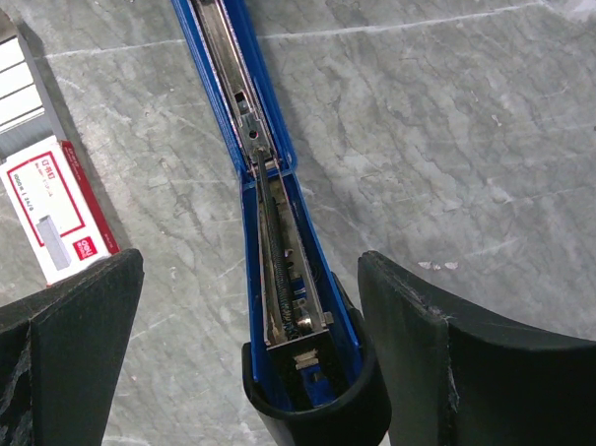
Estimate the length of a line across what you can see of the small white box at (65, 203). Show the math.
Actual span ≈ 3.9 cm
Edge pixels: (21, 224), (92, 191)
Span in the image = √((92 - 21)² + (224 - 191)²) = 78 px
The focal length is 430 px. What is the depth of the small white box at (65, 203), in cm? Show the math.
Depth = focal length × actual span / span in the image = 430 × 3.9 / 78 = 21.5 cm
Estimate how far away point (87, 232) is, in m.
0.218
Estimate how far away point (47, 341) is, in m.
0.085
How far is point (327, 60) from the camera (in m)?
0.225
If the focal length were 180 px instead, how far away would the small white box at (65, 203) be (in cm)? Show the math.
Depth = focal length × actual span / span in the image = 180 × 3.9 / 78 = 9.0 cm
